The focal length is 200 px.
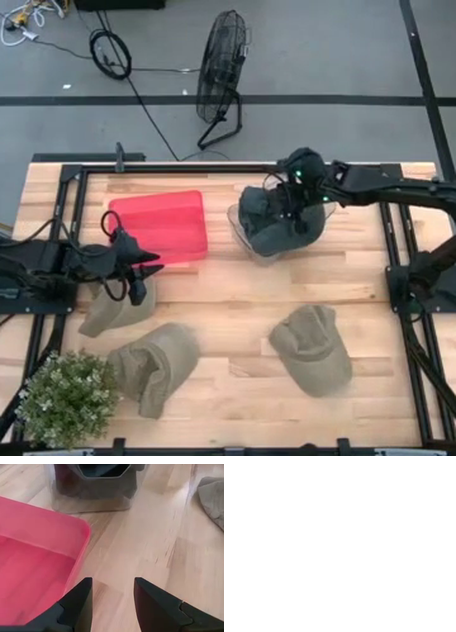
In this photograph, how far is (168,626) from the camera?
67 millimetres

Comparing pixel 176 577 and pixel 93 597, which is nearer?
pixel 93 597

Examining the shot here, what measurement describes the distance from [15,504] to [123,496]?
176mm

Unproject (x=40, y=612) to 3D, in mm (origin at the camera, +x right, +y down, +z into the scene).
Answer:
(-84, 75, 225)

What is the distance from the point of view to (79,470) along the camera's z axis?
0.286 meters

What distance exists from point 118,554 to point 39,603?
0.435 feet

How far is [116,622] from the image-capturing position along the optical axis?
23.6 cm

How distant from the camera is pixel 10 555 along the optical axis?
26.6cm

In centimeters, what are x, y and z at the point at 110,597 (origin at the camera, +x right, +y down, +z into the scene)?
(-0.2, 6.3, 25.4)

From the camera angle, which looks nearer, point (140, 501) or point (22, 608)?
point (22, 608)

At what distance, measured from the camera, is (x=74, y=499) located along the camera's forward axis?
33.1 cm

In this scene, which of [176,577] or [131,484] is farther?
[131,484]

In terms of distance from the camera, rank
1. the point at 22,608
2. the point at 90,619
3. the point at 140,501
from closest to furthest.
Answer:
the point at 90,619 → the point at 22,608 → the point at 140,501

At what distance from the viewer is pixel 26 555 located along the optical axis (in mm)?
271

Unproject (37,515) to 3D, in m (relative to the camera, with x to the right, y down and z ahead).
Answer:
(-0.097, -0.042, 0.252)

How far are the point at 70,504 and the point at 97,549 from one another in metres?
0.099

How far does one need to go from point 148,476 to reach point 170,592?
0.950 feet

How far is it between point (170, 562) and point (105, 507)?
14.5cm

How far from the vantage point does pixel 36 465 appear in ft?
1.379

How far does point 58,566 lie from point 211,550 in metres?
0.248

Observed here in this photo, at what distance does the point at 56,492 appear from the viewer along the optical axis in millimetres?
318

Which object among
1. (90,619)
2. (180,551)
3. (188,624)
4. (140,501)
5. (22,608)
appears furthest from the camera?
(140,501)

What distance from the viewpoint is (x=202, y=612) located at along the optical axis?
6.8 centimetres
